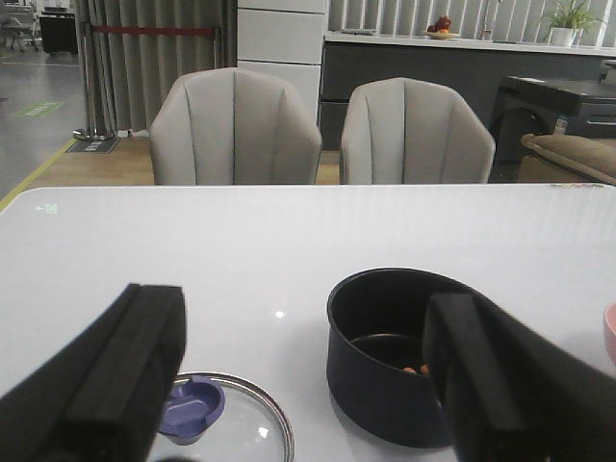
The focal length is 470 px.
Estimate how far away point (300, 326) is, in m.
0.56
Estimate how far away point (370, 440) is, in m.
0.41
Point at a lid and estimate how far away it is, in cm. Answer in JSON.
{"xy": [251, 428], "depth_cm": 41.9}
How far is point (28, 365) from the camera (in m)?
0.48
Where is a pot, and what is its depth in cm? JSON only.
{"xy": [377, 307], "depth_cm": 52.9}
